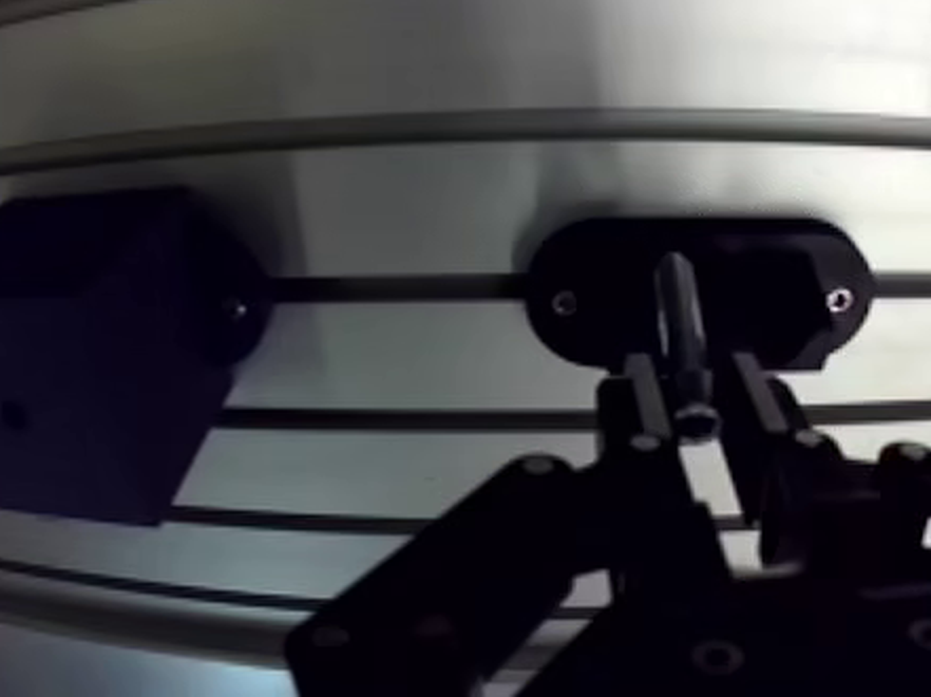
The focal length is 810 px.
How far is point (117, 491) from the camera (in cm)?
19.5
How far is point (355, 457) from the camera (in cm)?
27.6
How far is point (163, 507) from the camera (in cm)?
20.4
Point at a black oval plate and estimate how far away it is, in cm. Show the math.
Location: (799, 294)
Edge pixels: (524, 293), (877, 293)
Size in the image = 877 - 524 = 353 px
True size ≈ 10.5 cm
Depth = focal length * true size / size in the image = 810 * 10.5 / 353 = 24.1 cm
